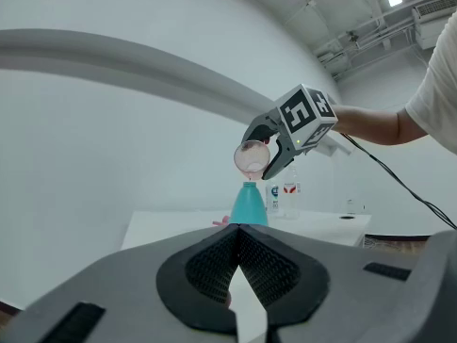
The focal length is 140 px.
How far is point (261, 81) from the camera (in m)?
0.976
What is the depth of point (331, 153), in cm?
193.5
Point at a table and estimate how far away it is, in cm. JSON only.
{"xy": [330, 227], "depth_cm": 39.7}
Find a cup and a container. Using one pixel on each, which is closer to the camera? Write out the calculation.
Cup: at (252, 157), depth: about 30.7 cm
Container: at (248, 205), depth: about 23.9 cm
Comparison: 23.9 < 30.7
Closer to the camera: container
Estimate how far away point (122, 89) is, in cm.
57.6
